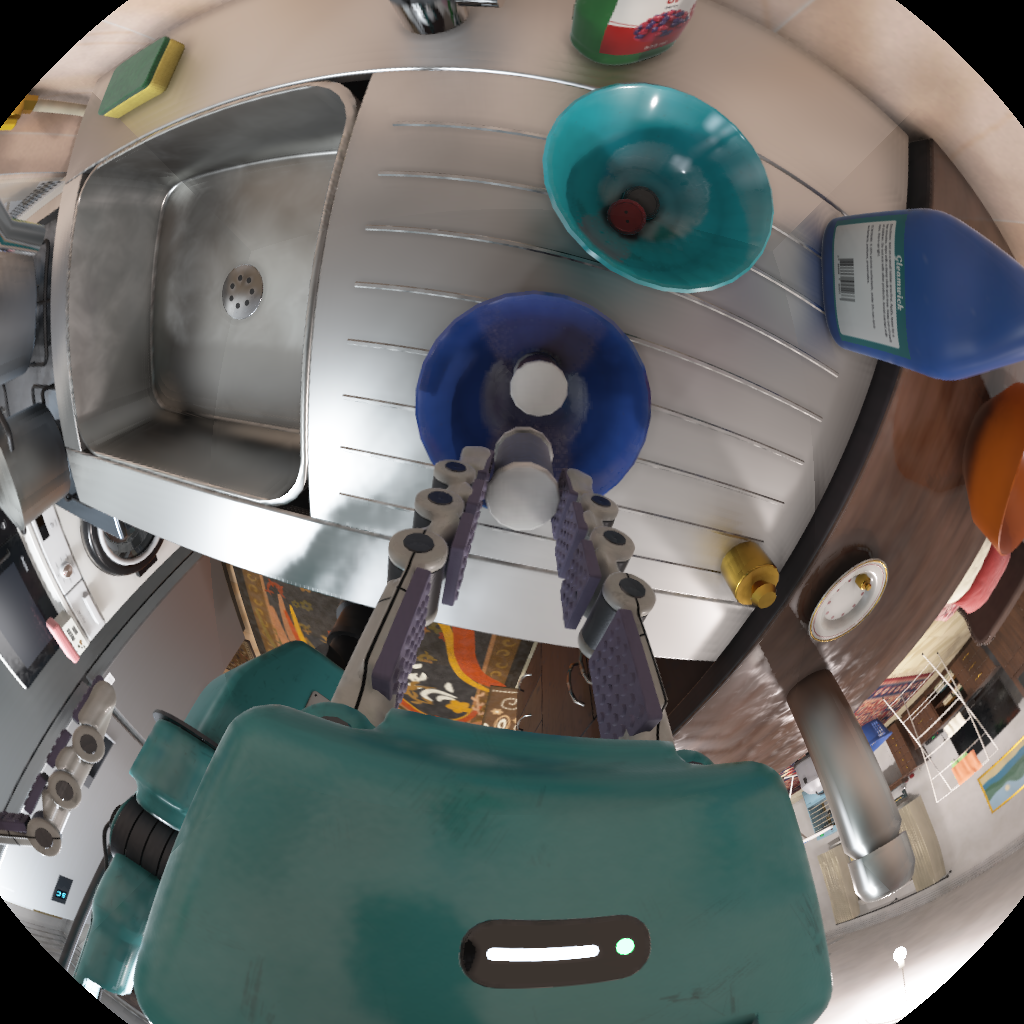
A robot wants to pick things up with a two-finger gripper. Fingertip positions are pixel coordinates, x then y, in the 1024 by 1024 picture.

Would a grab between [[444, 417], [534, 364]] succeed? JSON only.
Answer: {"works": false, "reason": "finger_hits_object"}

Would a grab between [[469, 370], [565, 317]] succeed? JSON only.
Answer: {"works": false, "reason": "slips"}

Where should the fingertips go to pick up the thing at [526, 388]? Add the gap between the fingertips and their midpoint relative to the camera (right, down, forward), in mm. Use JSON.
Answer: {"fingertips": [[495, 385], [580, 374]], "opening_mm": 50, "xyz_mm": [15, -77, 216]}

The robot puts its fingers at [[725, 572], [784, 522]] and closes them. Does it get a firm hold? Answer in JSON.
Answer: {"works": false, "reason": "slips"}

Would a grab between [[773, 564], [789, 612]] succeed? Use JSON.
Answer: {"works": false, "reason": "finger_hits_object"}

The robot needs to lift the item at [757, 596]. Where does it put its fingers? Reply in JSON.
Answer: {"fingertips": [[720, 596], [779, 551]]}

